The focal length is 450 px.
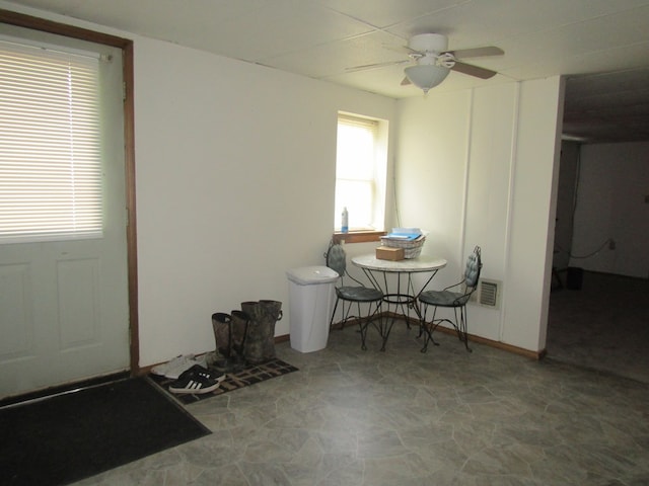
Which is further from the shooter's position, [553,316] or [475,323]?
[553,316]

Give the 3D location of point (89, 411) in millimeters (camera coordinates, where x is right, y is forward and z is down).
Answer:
(-1407, 2670, 1012)

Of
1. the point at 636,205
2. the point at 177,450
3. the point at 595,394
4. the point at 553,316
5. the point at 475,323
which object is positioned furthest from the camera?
the point at 636,205

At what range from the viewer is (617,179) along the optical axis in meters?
7.52

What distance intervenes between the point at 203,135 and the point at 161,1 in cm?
106

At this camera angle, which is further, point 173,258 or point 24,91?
point 173,258

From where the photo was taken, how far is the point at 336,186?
4.47 metres

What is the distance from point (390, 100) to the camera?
472 centimetres

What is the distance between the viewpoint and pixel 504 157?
155 inches

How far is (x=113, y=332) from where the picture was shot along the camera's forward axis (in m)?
3.10

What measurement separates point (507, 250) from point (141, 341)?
10.2 ft

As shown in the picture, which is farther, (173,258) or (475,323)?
(475,323)

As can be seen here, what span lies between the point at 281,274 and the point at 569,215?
6198 mm

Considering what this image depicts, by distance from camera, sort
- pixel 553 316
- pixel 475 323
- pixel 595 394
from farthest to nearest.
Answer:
pixel 553 316 > pixel 475 323 > pixel 595 394

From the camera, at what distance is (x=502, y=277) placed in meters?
3.99

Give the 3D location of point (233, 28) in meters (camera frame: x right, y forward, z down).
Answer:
(-0.56, 2.77, -1.33)

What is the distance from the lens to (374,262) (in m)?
3.94

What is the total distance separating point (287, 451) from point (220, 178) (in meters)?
2.05

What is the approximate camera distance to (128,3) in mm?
2438

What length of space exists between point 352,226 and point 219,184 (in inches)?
67.9

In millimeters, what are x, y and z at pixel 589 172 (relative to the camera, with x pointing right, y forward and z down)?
(4647, 7809, -1235)

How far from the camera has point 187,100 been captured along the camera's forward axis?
3.22m

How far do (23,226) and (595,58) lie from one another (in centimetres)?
392
